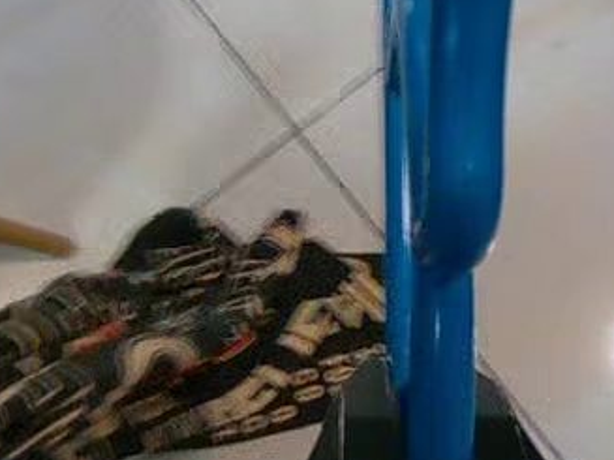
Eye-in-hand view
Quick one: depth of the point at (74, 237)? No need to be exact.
81cm.
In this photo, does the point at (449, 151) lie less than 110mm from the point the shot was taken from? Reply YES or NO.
YES.
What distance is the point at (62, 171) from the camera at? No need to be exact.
83cm.
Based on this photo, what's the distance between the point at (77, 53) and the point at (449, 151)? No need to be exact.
86cm.
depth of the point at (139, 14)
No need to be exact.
85cm.
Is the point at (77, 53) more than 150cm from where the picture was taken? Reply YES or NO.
NO.
